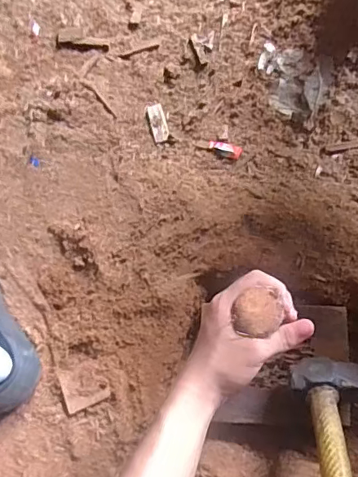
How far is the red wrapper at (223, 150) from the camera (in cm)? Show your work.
Opposite edges: (208, 144), (241, 154)
Physical span ≈ 4.9 cm
Span in pixels = √((241 - 208)² + (154 - 144)²) = 34 px
Focal length ≈ 490 px
Distance from the camera = focal length · physical span / span in pixels = 490 · 4.9 / 34 = 70.6 cm
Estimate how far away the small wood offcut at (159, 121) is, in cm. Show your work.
Opposite edges: (152, 104), (163, 143)
Physical span ≈ 6.0 cm
Span in pixels = √((163 - 152)² + (143 - 104)²) = 41 px
Distance from the camera = focal length · physical span / span in pixels = 490 · 6.0 / 41 = 71.7 cm
